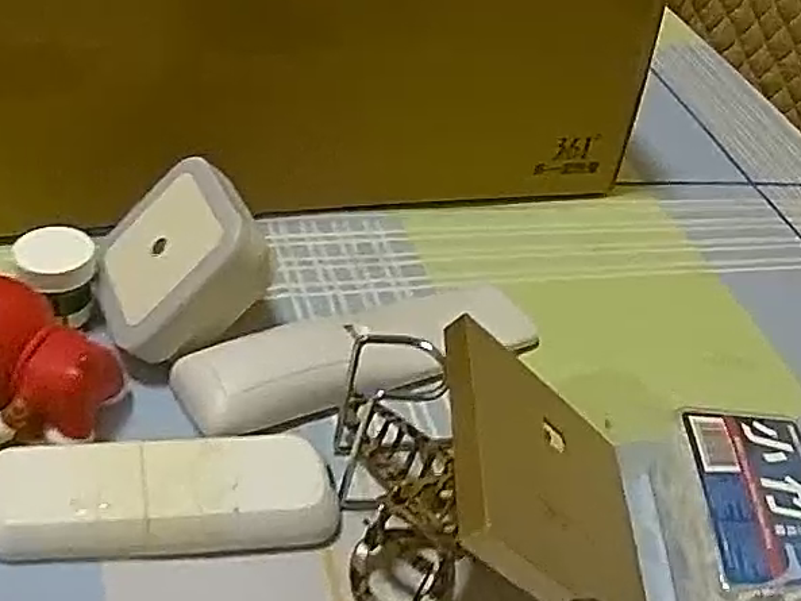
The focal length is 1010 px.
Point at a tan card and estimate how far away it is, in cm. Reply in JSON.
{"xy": [531, 473], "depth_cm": 28.3}
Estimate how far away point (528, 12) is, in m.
0.40
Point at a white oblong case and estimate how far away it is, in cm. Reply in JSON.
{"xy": [153, 500], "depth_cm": 30.6}
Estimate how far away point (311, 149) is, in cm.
42.6
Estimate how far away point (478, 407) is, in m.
0.28
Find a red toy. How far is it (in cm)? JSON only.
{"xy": [11, 358], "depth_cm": 32.8}
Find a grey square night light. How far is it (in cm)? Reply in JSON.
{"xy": [180, 257], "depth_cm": 35.4}
